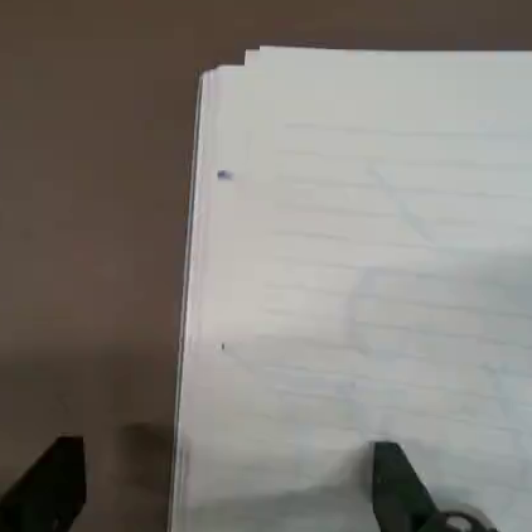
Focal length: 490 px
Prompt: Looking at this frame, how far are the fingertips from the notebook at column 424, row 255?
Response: about 84 millimeters

